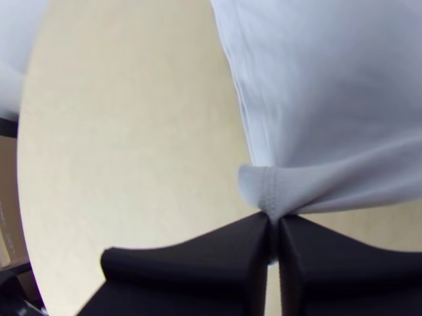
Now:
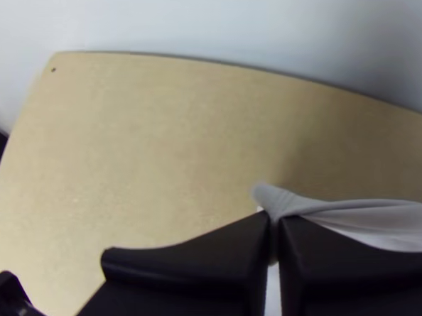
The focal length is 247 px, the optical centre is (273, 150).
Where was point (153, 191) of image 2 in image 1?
out of view
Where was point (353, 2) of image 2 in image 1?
out of view
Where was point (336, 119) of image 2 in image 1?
out of view
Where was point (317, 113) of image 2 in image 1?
out of view
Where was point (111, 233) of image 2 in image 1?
out of view
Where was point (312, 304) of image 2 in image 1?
on the gripper
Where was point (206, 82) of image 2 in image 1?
out of view
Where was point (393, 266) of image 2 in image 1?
on the gripper
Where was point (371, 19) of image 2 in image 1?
out of view
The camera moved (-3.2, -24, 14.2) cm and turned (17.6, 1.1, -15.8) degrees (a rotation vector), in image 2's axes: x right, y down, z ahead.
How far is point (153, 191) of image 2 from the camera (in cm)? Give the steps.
Same point in image 1: out of view, so can't triangulate
Depth by eye ≈ 15.8 cm
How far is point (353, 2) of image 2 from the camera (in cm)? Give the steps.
Same point in image 1: out of view, so can't triangulate
Depth by eye ≈ 15.9 cm
